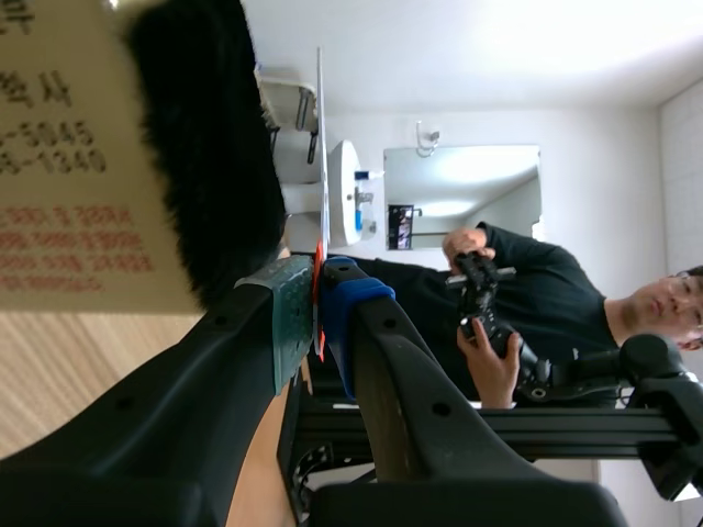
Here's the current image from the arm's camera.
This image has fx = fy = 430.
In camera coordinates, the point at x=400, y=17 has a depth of 1.58 meters.
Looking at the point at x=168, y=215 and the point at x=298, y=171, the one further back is the point at x=298, y=171.
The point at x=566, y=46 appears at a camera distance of 1.74 meters.
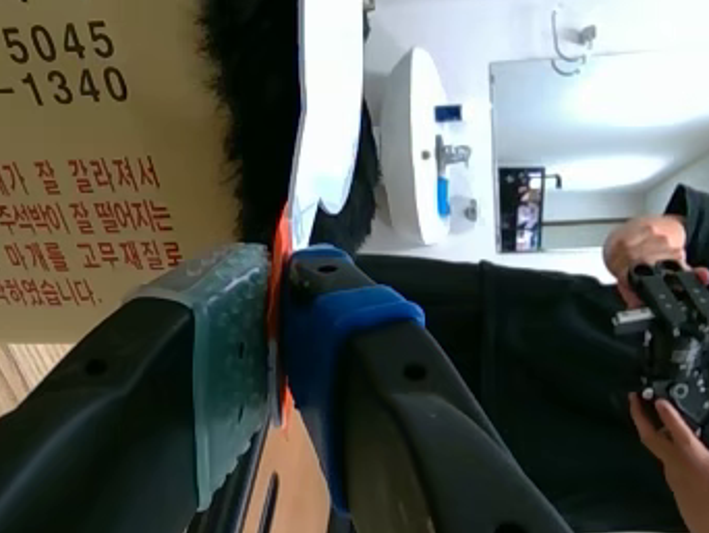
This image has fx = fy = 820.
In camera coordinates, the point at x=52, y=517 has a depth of 0.07 meters.
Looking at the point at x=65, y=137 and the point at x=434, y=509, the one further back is the point at x=65, y=137.
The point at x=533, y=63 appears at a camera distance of 2.45 meters.
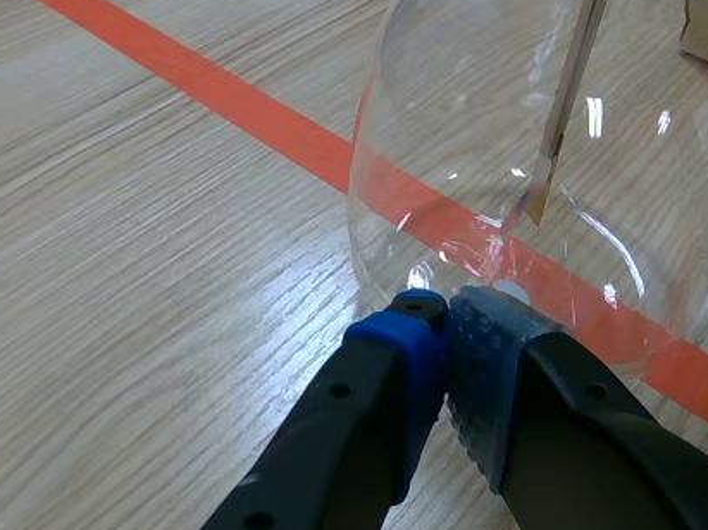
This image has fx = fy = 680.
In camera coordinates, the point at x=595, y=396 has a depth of 0.09 meters.
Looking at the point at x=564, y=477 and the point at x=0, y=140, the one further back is the point at x=0, y=140.
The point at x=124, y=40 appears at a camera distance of 0.28 meters.
